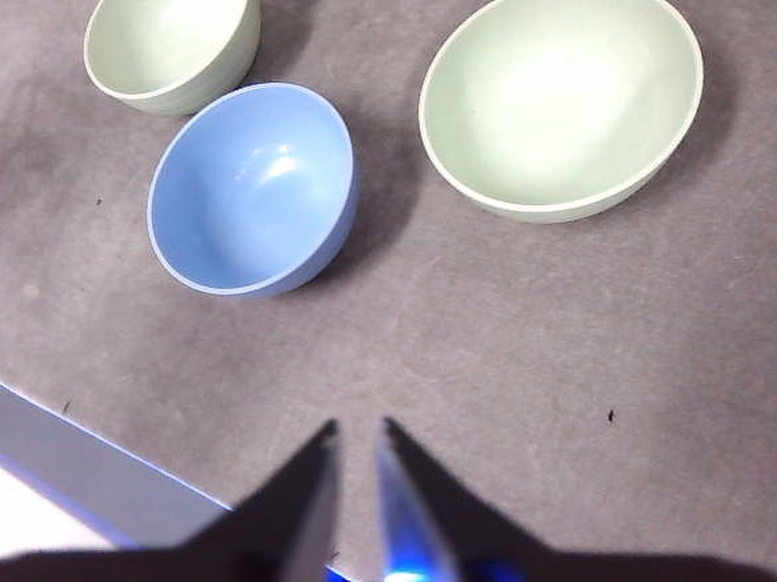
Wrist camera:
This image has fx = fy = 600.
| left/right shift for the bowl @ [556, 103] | 12 cm to the right |
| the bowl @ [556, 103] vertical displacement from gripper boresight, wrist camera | 6 cm up |
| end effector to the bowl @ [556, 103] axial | 27 cm |
